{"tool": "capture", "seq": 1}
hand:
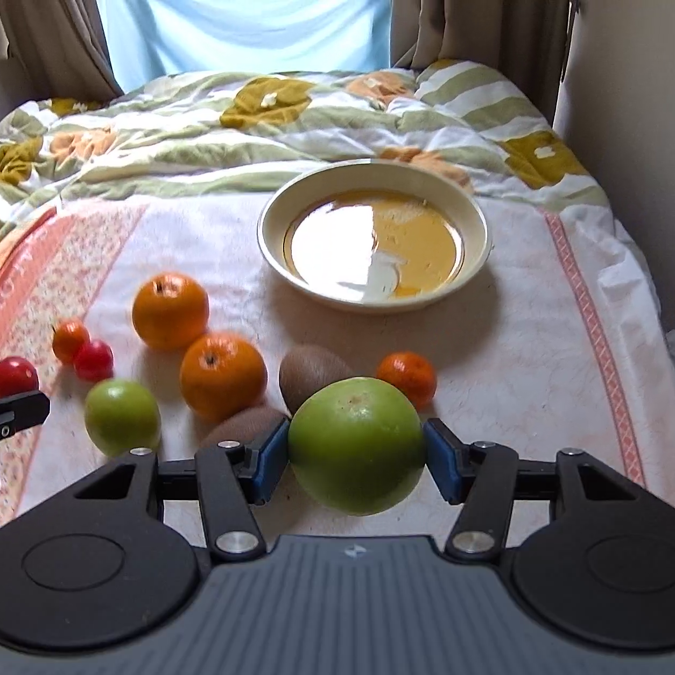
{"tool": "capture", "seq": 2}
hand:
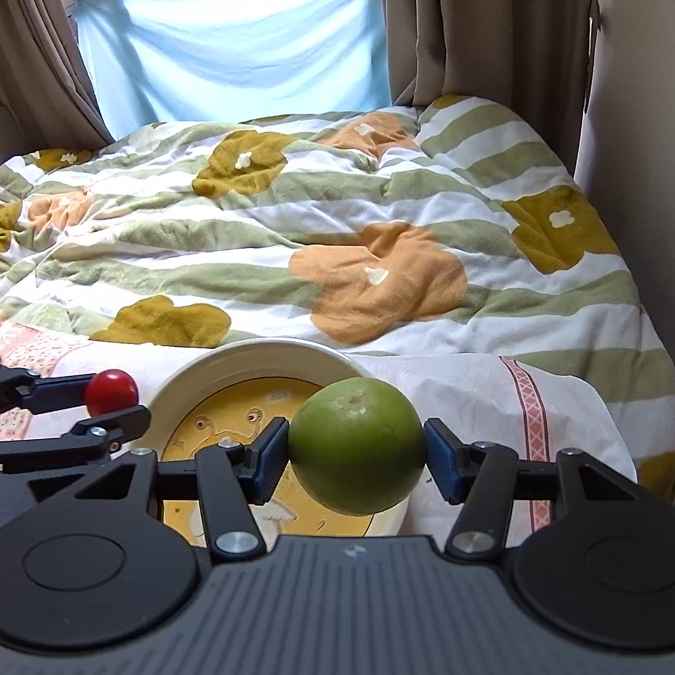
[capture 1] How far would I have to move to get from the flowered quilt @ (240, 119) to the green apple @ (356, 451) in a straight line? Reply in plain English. The distance of the flowered quilt @ (240, 119) from the green apple @ (356, 451) is about 995 millimeters.
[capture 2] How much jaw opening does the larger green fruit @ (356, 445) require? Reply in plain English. From the image, the width of the larger green fruit @ (356, 445) is estimated at 43 millimeters.
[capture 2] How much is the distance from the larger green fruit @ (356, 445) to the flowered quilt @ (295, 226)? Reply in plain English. The flowered quilt @ (295, 226) lies at a distance from the larger green fruit @ (356, 445) of about 648 millimeters.
